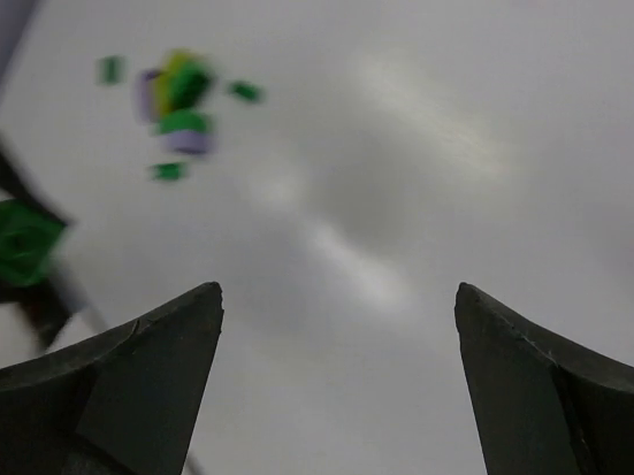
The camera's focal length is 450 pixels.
Test item: indicate whether the green brick at pixel 17,238 is located left or right of the gripper.
a. left
b. right
Answer: a
Looking at this photo, what's the depth of the green brick at pixel 17,238?
a. 10.7 cm
b. 22.7 cm
Answer: b
